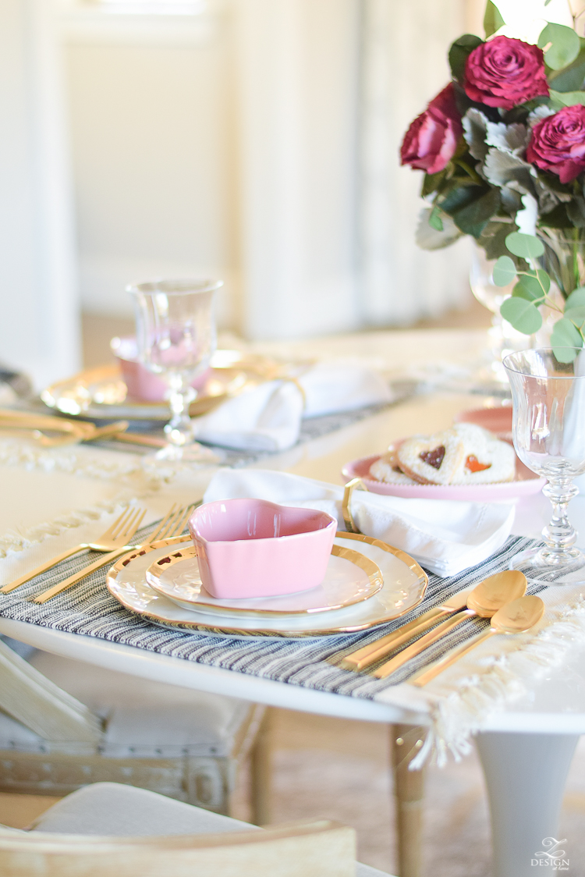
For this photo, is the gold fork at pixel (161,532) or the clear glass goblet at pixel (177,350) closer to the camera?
The gold fork sits closer.
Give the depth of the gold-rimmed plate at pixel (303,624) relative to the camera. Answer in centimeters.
112.0 centimeters, roughly.
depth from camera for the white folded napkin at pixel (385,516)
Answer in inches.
50.3 inches from the camera.
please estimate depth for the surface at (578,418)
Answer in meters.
The camera is 1.209 meters from the surface at (578,418).
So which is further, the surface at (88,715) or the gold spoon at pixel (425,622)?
It would be the surface at (88,715).
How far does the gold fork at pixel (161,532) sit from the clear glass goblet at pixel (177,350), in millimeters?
333 millimeters
